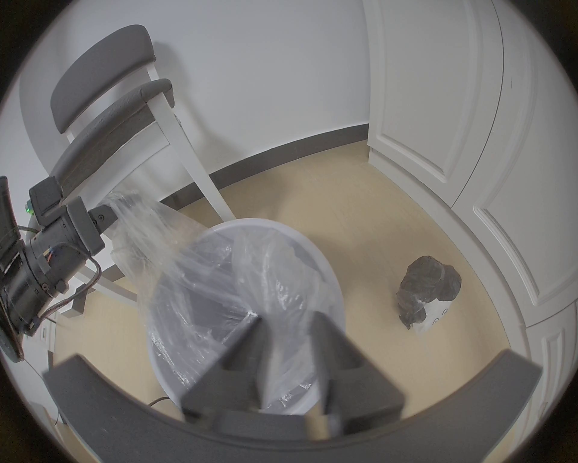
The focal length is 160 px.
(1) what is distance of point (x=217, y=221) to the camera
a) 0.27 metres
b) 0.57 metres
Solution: b
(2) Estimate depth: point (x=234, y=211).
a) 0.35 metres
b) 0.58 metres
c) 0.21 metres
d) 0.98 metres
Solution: b
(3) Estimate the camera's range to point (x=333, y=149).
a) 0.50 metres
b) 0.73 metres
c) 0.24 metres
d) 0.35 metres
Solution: b
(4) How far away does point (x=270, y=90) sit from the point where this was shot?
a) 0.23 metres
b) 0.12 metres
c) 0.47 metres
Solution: c
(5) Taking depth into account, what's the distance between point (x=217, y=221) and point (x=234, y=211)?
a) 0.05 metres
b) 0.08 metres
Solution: b
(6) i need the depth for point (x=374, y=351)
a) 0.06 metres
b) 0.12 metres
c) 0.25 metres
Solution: c
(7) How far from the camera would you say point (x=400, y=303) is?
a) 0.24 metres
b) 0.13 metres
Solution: a
